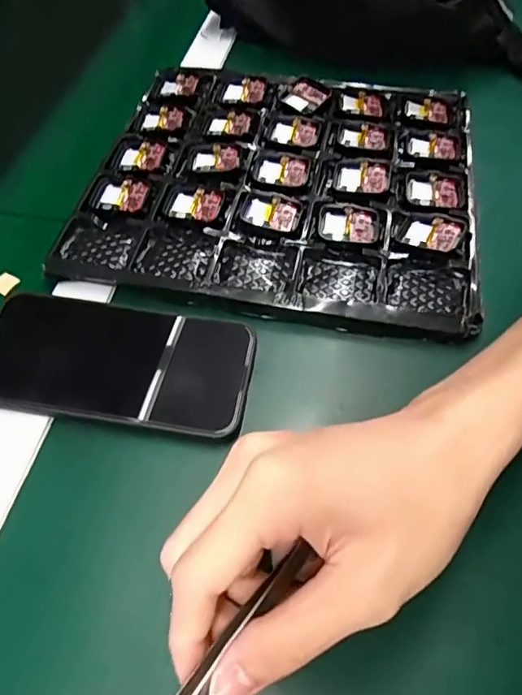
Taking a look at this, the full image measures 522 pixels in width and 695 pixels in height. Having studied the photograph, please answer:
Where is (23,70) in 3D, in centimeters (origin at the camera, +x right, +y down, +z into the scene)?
(-45.9, -53.8, 102.1)

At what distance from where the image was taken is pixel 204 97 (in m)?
0.476

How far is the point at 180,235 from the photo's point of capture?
0.382 meters

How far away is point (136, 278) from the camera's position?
1.145ft

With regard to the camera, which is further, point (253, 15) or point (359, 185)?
point (253, 15)

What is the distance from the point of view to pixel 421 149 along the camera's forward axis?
1.387ft

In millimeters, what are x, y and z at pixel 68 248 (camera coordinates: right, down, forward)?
(-137, -70, 375)

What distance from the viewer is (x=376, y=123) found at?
0.443 metres

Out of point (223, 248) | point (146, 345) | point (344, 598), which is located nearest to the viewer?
point (344, 598)

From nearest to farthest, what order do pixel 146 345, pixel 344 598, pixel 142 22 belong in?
pixel 344 598 < pixel 146 345 < pixel 142 22

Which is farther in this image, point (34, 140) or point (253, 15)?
point (34, 140)

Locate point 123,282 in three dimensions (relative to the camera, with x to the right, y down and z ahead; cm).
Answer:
(-9.0, -4.2, 34.6)

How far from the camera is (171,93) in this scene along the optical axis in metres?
0.473

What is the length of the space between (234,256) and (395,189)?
0.445 ft

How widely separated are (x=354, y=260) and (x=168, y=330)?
13.6 cm

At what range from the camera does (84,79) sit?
1173 mm

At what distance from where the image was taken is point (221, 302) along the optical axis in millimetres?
341

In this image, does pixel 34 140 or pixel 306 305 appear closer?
pixel 306 305

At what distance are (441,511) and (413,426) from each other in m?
0.036

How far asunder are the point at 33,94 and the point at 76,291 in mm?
887

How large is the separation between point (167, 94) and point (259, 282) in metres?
0.239

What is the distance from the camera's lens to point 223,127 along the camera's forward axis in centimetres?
44.6

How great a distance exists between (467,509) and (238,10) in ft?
1.646
